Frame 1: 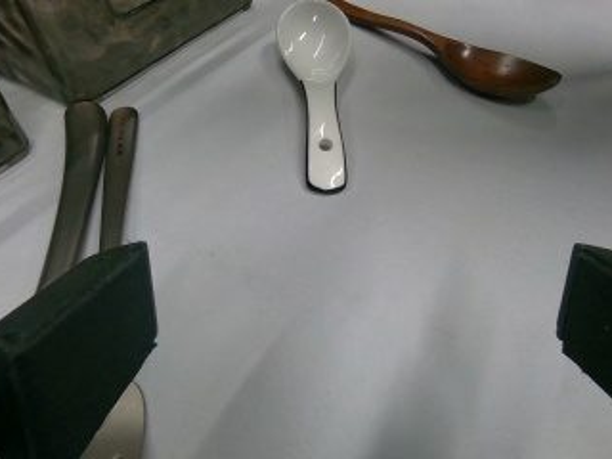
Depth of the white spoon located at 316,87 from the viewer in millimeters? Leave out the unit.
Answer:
203
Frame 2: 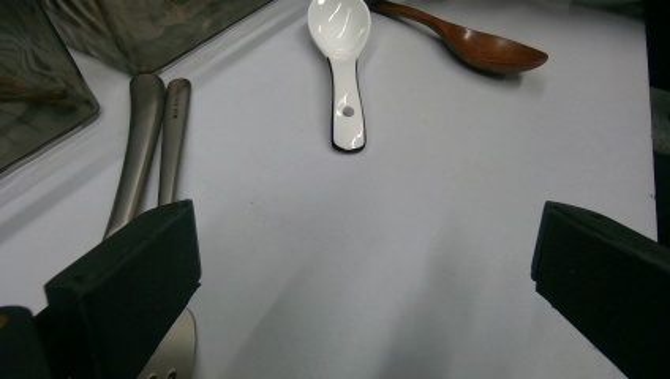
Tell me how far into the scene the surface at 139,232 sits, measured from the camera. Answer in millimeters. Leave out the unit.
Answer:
69
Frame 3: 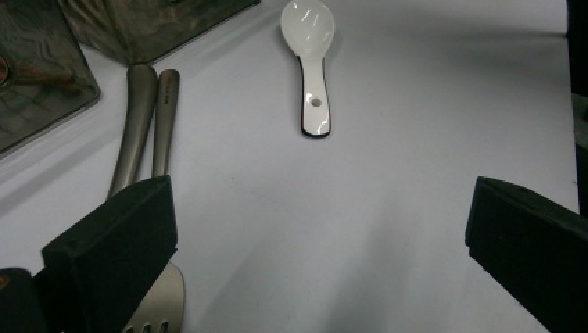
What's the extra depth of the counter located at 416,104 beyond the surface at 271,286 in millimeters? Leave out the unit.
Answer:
83
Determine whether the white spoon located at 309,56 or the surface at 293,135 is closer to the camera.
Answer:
surface at 293,135
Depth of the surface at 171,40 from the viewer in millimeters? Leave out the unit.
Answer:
211
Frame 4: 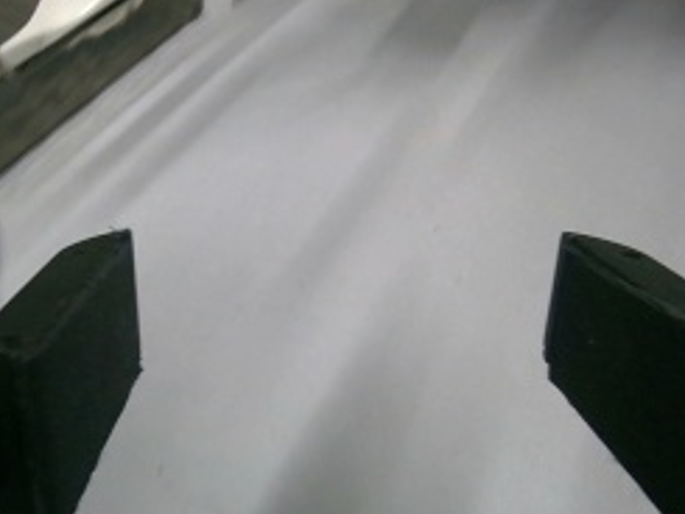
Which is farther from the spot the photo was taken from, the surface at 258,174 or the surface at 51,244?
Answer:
surface at 258,174
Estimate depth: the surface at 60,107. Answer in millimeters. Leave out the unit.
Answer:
209
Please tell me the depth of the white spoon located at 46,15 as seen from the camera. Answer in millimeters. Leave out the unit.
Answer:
185
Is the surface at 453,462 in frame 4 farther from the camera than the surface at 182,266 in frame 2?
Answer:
Yes.
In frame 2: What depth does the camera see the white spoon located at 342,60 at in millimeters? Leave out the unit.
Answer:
202
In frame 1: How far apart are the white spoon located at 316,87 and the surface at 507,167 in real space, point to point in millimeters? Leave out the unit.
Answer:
99
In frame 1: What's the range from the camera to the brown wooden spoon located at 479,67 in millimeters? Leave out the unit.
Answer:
223
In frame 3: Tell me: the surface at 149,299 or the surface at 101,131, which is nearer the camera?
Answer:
surface at 149,299
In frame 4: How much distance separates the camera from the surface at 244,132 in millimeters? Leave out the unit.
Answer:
226
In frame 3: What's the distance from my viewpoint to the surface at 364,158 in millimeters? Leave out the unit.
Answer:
171
